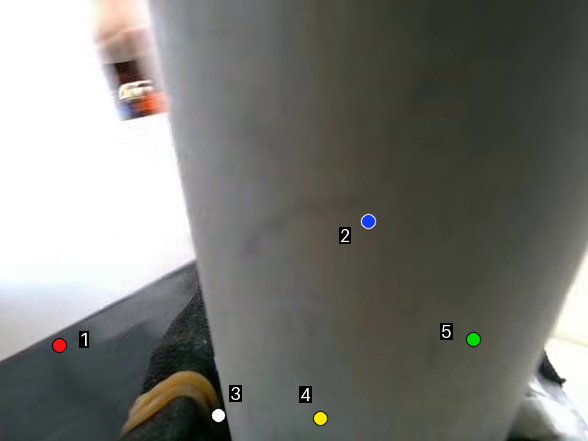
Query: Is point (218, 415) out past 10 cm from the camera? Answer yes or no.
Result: no
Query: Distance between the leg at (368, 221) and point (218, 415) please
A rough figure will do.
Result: Just about 5 cm.
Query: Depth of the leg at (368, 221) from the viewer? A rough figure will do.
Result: The leg at (368, 221) sits about 5 cm away.
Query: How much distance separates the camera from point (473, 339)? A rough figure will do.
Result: 5 cm from the camera.
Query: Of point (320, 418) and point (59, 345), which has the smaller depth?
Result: Point (320, 418) is closest.
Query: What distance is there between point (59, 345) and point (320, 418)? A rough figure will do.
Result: Approximately 40 cm.
